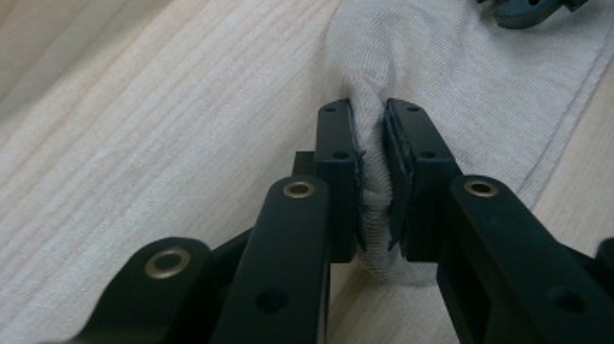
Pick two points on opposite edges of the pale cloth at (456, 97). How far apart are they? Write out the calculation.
Actual size ≈ 8.6 cm
Edges: (329, 31), (561, 151)
Size in the image = √((561 − 329)² + (151 − 31)²) = 261 px
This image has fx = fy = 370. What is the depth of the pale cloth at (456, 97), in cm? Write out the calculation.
Distance = focal length × actual size / size in the image = 370 × 8.6 / 261 = 12.2 cm
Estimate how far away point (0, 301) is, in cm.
9.1
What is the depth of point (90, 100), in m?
0.111
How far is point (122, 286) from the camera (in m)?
0.053
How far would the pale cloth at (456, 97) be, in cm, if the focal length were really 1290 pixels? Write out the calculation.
Distance = focal length × actual size / size in the image = 1290 × 8.6 / 261 = 42.5 cm
